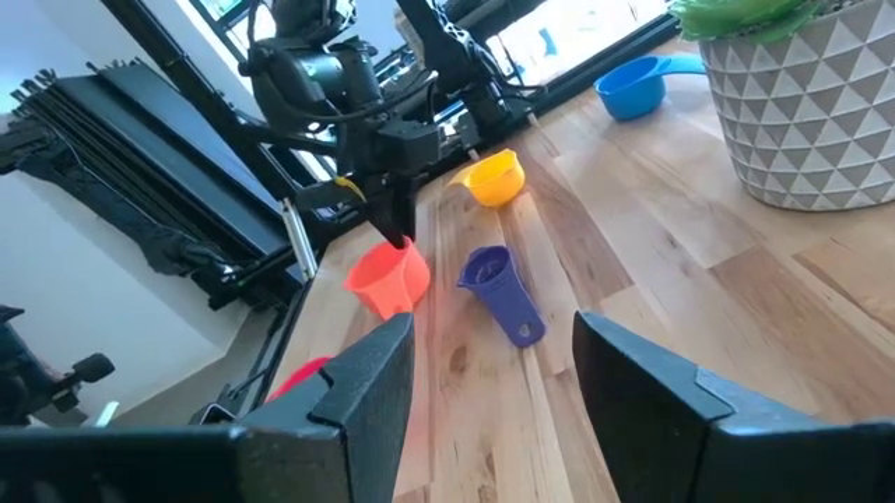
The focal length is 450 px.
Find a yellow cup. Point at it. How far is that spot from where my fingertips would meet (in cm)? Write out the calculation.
Where the fingertips would meet: at (500, 329), depth ≈ 10.9 cm
Yellow cup: at (494, 178), depth ≈ 58.0 cm
Forward = object depth − fingertip depth = 58.0 − 10.9 = 47.1 cm
Right of the fingertips ≈ 3.8 cm
Down from the fingertips ≈ -11.4 cm
Straight-line distance = √(forward² + right² + down²) = √(47.1² + 3.8² + (-11.4)²) = 48.6 cm
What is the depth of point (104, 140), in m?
2.43
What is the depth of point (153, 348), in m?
2.98
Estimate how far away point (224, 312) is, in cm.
323.3
